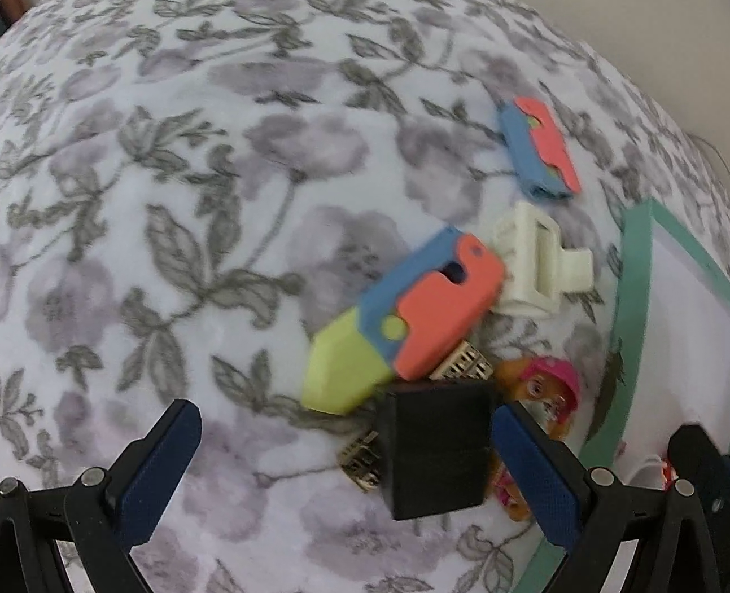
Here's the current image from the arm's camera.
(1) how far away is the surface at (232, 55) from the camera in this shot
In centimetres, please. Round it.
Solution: 18cm
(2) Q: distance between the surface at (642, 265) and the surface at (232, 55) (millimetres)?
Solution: 299mm
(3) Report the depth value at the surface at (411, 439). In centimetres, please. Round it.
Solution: 11cm
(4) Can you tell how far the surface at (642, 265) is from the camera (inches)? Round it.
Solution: 6in
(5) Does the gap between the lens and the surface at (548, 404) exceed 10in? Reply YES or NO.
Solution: NO
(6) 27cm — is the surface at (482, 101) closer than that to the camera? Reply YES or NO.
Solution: YES
